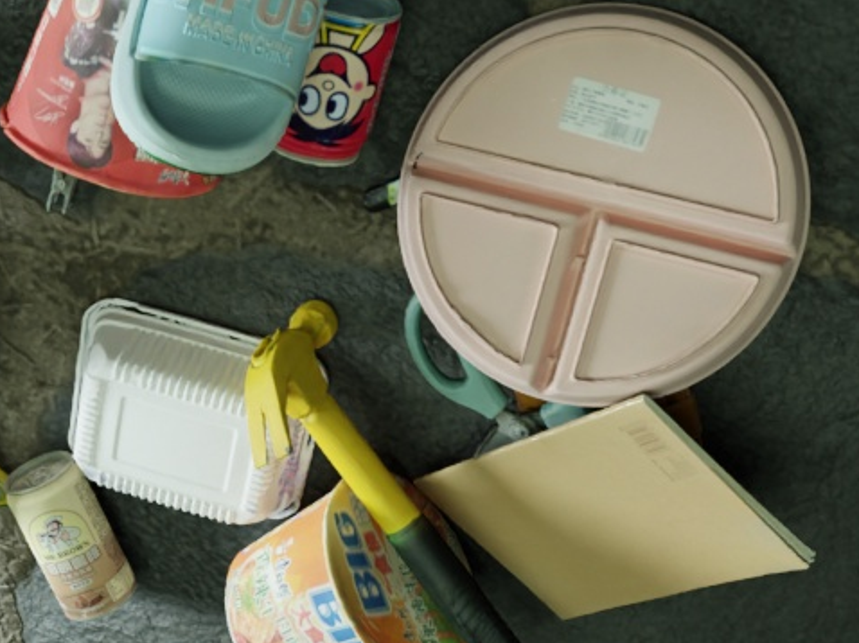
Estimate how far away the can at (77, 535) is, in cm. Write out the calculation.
Opposite edges: (30, 459), (110, 613)
Real size ~ 12.5 cm
Apparent size = sqrt((110 - 30)**2 + (613 - 459)**2) = 174 px
Focal length ~ 1650 px
Depth = focal length * real size / apparent size = 1650 * 12.5 / 174 = 118.5 cm
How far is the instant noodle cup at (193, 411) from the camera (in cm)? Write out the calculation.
Opposite edges: (74, 384), (313, 450)
Real size ~ 16.8 cm
Apparent size = sqrt((313 - 74)**2 + (450 - 384)**2) = 248 px
Depth = focal length * real size / apparent size = 1650 * 16.8 / 248 = 111.8 cm
